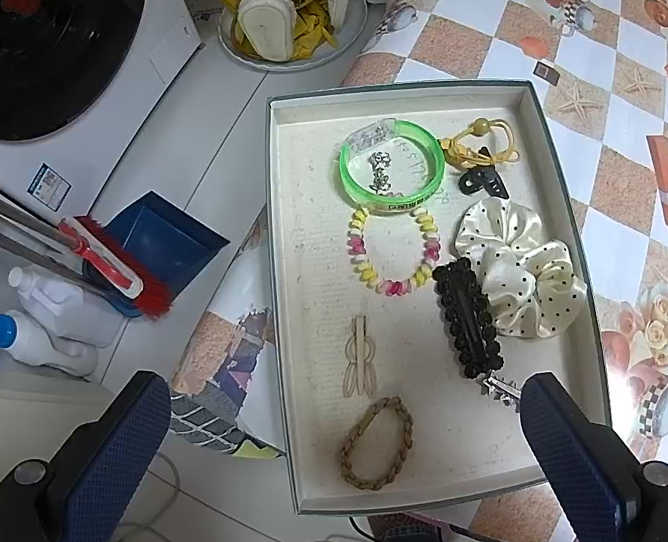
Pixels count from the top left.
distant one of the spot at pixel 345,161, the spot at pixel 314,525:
The spot at pixel 314,525.
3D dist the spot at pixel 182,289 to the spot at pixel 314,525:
54.0 centimeters.
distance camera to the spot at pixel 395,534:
71.0 centimeters.
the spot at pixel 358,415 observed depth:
29.7 centimeters.
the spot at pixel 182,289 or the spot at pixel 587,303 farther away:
The spot at pixel 182,289.
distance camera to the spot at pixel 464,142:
34.3 centimeters.
